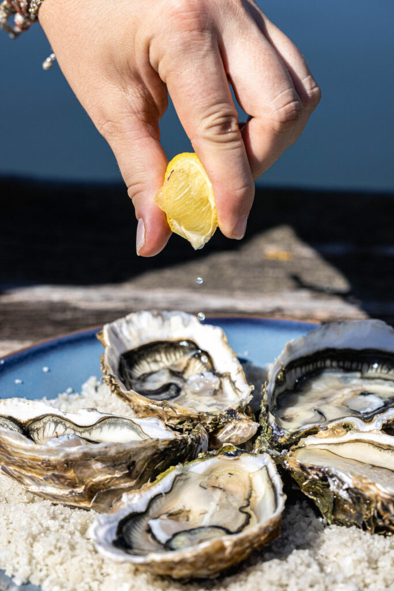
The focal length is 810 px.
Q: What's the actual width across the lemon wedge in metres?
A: About 0.023 metres
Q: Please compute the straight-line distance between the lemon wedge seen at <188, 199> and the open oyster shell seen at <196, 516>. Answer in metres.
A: About 0.126 metres
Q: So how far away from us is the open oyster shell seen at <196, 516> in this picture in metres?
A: About 0.305 metres
